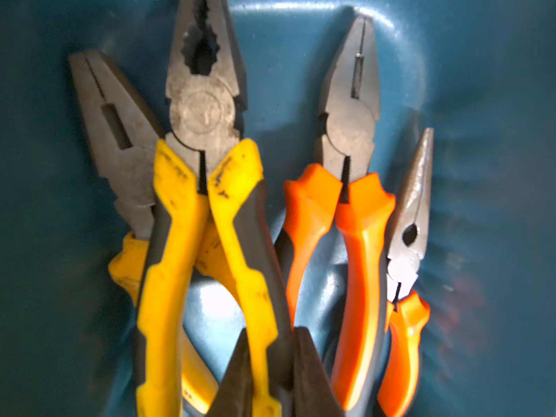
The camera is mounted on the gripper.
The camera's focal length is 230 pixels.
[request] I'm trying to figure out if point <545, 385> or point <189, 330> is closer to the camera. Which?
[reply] point <545, 385>
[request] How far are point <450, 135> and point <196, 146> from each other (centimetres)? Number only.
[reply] 10.6
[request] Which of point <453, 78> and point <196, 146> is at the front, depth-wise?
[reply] point <196, 146>
